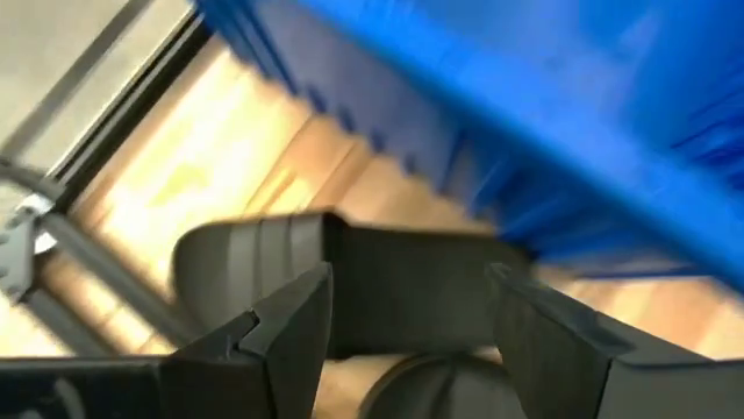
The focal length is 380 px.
For this frame, decide whether the end effector is aligned with the slide @ (384, 290) to within 5 cm.

No

The slide @ (384, 290) — how far ahead of the fingertips along the approach axis?

Close to 15 cm.

